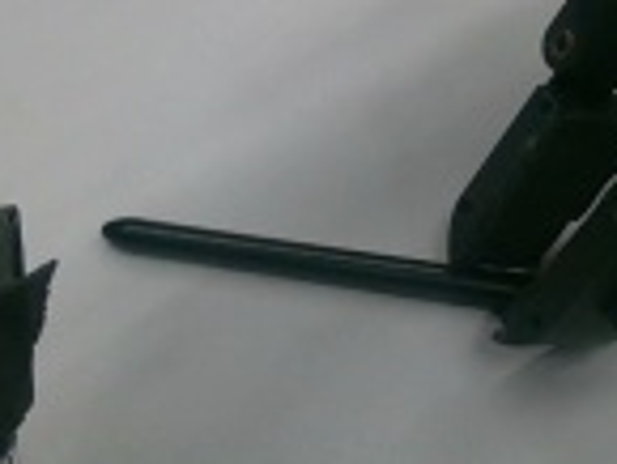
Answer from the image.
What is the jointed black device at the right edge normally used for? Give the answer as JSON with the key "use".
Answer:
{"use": "grasping and holding objects"}
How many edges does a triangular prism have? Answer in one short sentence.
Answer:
A triangular prism has nine edges.
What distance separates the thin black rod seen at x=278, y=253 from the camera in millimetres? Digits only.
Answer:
197
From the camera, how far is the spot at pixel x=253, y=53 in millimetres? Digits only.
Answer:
239
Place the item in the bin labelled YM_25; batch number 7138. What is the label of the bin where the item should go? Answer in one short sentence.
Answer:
The item should go in the bin labelled YM_25.
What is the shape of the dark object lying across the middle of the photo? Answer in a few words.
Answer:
Long, straight and narrow, with a rounded end
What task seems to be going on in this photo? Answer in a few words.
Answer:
Gripping a thin black rod
